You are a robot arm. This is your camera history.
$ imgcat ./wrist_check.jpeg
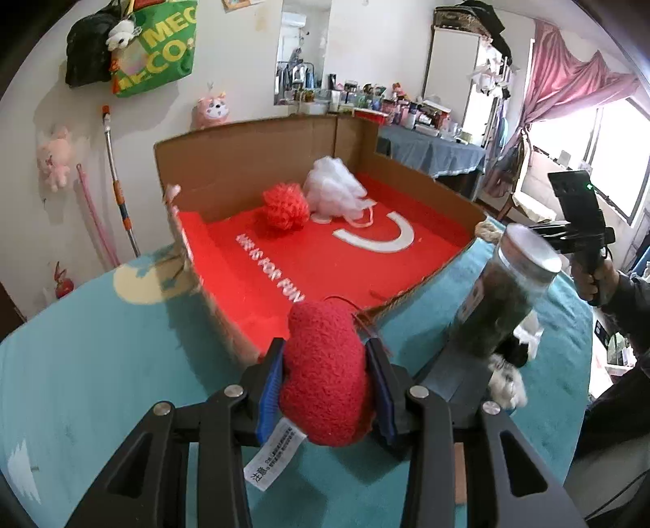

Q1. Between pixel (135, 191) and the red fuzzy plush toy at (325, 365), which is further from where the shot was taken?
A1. pixel (135, 191)

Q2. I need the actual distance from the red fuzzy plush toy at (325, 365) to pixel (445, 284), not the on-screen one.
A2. Straight line: 24.3 cm.

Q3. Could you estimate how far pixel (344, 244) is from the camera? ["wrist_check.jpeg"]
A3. Around 31.2 cm.

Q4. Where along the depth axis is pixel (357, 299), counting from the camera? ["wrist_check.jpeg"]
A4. That's 24.7 cm.

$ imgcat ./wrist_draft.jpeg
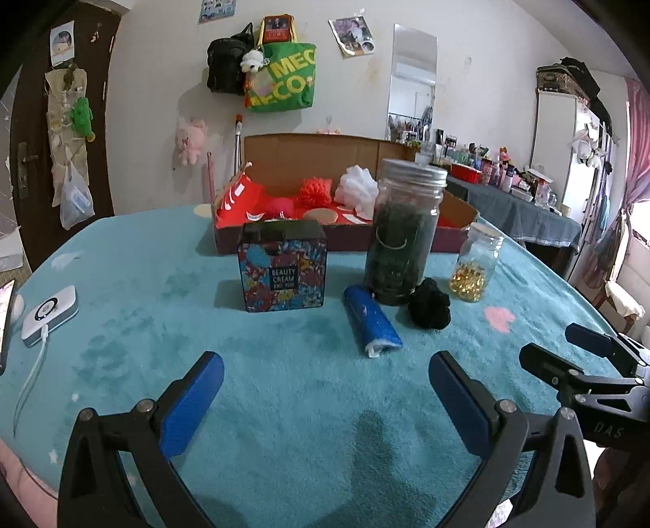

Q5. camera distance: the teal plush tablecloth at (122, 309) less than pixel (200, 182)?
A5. Yes.

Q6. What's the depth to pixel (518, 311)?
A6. Looks like 22.5 cm.

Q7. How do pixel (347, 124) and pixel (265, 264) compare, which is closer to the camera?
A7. Pixel (265, 264), I think.

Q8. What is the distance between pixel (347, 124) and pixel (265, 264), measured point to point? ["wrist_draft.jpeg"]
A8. Straight line: 131.3 cm.

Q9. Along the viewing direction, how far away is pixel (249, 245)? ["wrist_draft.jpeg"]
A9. Somewhere near 17.2 cm.

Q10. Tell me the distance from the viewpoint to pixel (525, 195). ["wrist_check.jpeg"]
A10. 172.0 cm, roughly.

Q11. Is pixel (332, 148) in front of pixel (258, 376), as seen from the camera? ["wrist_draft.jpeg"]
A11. No.

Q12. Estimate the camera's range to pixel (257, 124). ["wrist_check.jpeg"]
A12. Somewhere near 27.4 cm.

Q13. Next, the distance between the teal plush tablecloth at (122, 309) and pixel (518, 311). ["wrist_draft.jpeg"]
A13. Best guess: 42.7 cm.

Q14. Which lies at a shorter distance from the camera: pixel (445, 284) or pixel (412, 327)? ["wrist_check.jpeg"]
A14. Should be pixel (412, 327).

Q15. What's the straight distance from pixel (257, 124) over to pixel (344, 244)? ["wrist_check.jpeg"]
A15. About 20.3 cm apart.

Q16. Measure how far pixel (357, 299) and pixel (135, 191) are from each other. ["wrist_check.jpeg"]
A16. Best guess: 115.7 cm.

